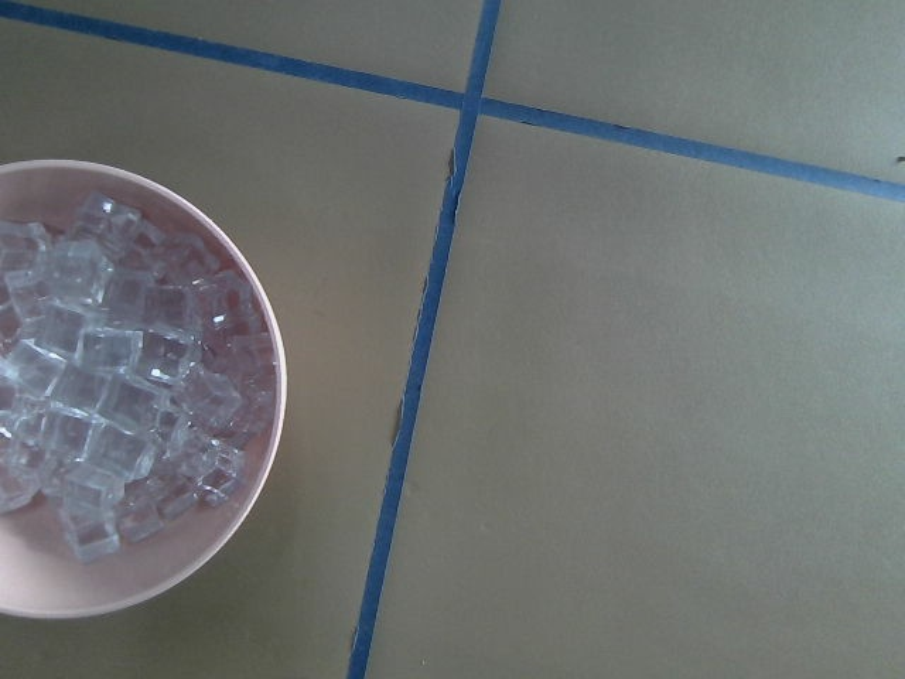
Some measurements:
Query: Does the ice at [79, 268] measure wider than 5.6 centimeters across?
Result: Nope.
